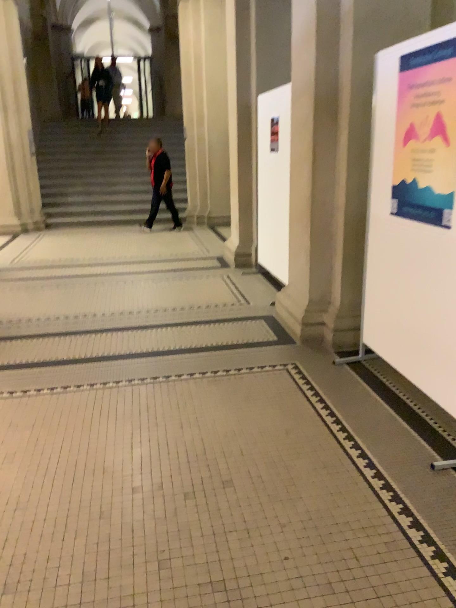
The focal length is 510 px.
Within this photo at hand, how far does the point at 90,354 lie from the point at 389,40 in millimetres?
2911

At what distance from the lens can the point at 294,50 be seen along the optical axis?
3561 mm

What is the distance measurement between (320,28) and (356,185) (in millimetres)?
1047

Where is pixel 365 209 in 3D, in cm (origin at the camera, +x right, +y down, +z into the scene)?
(91, -58, 334)

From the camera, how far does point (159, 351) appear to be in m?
3.71

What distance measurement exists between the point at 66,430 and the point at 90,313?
1.97 metres

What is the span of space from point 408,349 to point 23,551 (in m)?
2.12

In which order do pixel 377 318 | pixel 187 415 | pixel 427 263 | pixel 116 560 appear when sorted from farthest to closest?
pixel 377 318
pixel 187 415
pixel 427 263
pixel 116 560

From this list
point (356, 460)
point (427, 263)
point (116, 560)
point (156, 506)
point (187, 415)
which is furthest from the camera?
point (187, 415)

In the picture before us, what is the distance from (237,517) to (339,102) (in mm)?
2638

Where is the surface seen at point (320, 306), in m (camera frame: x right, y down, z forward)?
(0.70, 0.07, 3.78)

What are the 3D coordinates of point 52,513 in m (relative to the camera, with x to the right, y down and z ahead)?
(-0.72, 0.89, 2.10)

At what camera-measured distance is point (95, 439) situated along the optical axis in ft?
8.64

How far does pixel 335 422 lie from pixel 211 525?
98 centimetres

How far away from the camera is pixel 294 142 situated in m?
3.67

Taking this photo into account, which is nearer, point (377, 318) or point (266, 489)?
point (266, 489)

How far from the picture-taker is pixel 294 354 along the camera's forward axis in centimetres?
363

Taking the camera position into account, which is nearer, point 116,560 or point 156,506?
point 116,560

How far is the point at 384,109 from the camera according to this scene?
2.84 meters

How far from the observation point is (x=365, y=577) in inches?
68.1

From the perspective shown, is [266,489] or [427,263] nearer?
[266,489]

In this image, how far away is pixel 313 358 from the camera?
11.7 ft

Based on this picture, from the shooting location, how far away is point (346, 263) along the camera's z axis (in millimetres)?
3594
